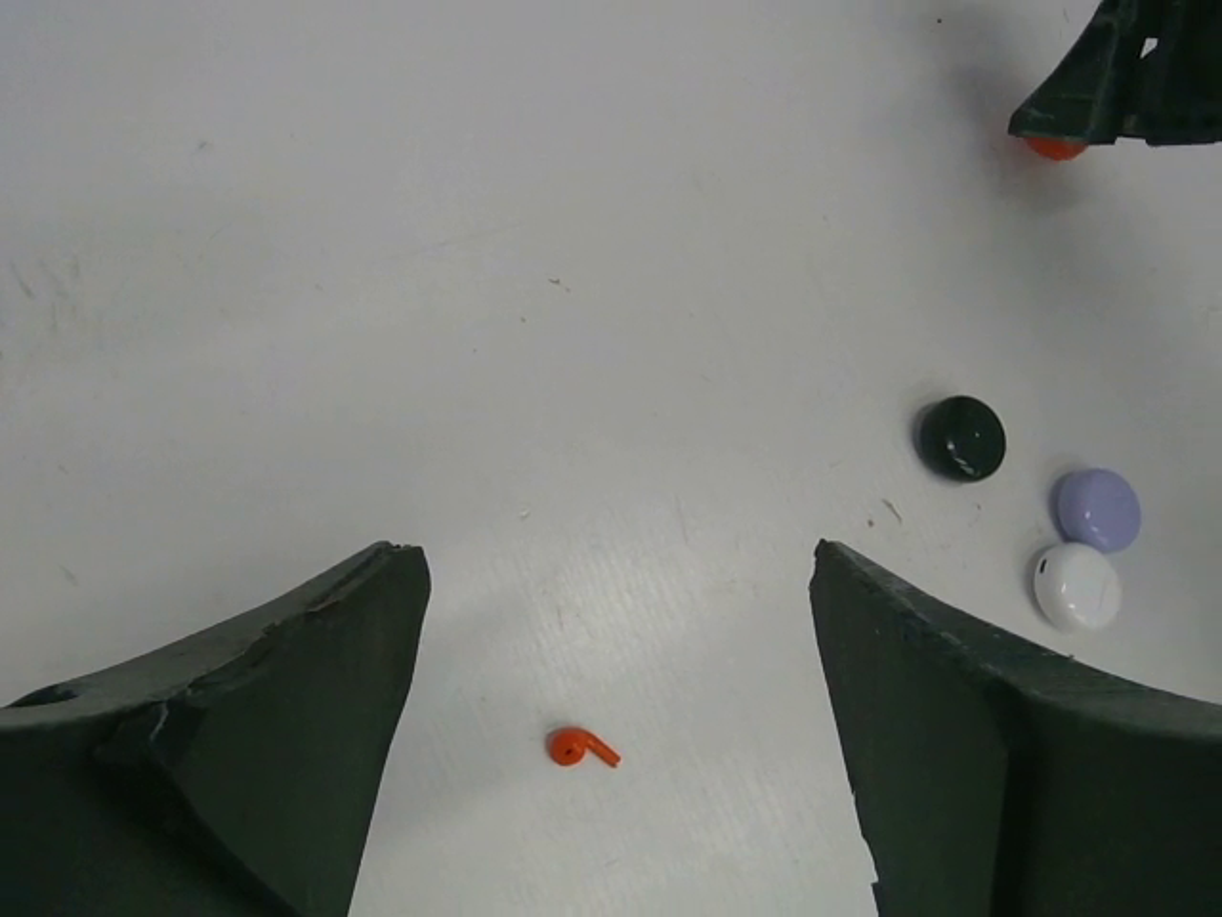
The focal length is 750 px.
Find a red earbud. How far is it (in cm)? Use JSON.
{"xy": [583, 747], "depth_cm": 32.7}
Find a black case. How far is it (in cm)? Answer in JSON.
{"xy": [961, 438], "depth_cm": 40.4}
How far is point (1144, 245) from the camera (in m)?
0.506
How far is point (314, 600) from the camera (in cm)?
10.7
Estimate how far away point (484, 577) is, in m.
0.338
